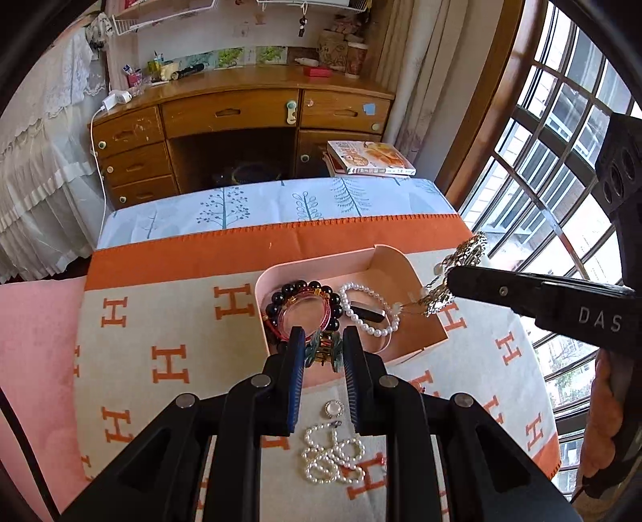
the round brooch at <334, 408>–the pink tray at <402, 261> distance: 184 millimetres
more remote of the spot at <282, 284> and the spot at <324, 477>: the spot at <282, 284>
the wooden desk at <241, 113> → the H-patterned cloth at <169, 321> length: 757 millimetres
farther from viewpoint the pink tray at <402, 261> vs the wooden desk at <241, 113>: the wooden desk
range the spot at <288, 384> to the spot at <204, 349>: 202 millimetres
